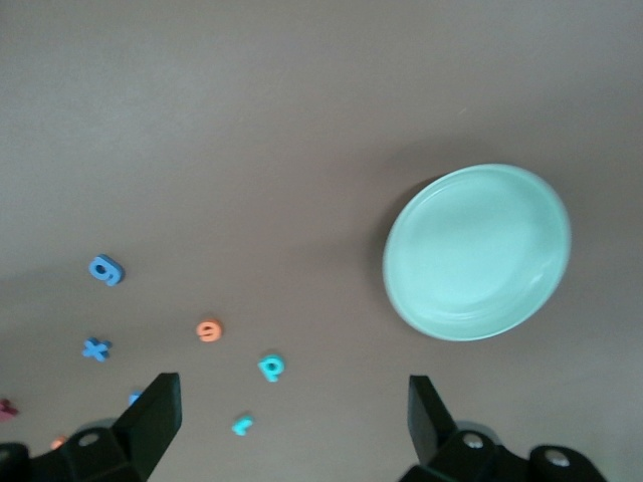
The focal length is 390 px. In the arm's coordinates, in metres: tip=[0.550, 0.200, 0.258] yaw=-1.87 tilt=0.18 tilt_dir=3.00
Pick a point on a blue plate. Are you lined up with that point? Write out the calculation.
Blue plate: at (476, 253)
Going straight down, the gripper lands at: (304, 226)
Gap right in the picture: about 0.192 m
Gap up in the picture: about -0.035 m
Picture right, in the arm's axes = (cos(yaw), sin(yaw)) = (cos(-1.87), sin(-1.87)) = (-0.295, -0.956)
Picture up, in the arm's axes = (-sin(yaw), cos(yaw)) = (0.956, -0.295)
Move = gap right * picture right + gap up * picture up = 0.192 * (-0.295, -0.956) + (-0.035) * (0.956, -0.295) = (-0.090, -0.173) m
Target = tip + move = (0.550, 0.200) + (-0.090, -0.173) = (0.460, 0.027) m
Distance to move = sqrt((-0.090)^2 + (-0.173)^2) = 0.195 m
Lined up (within 0.02 m)? 0.195 >= 0.02, so no
